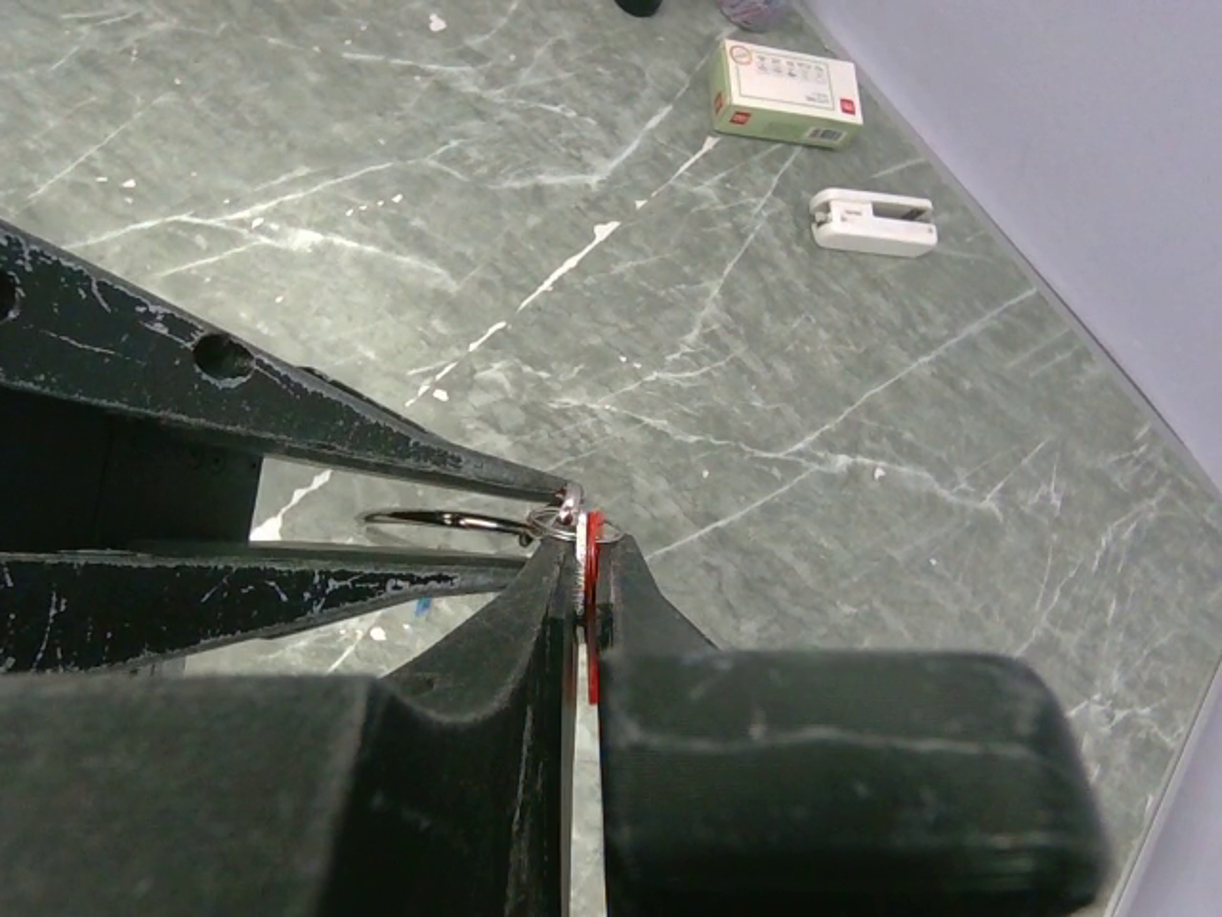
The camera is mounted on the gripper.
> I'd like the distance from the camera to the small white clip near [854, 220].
Close to 55.5 cm.
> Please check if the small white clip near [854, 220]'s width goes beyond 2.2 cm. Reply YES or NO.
YES
